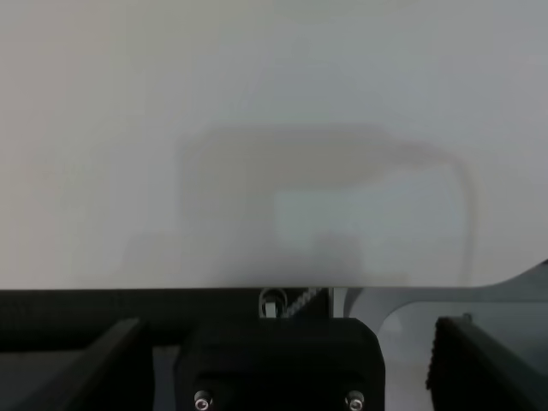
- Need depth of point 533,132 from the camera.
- 255 mm
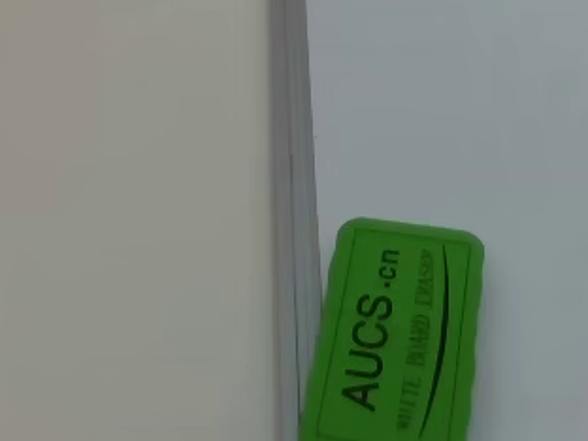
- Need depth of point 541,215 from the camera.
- 477 mm
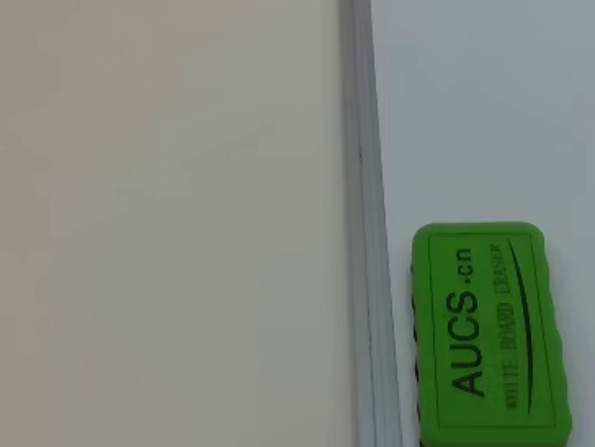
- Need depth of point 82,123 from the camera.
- 515 mm
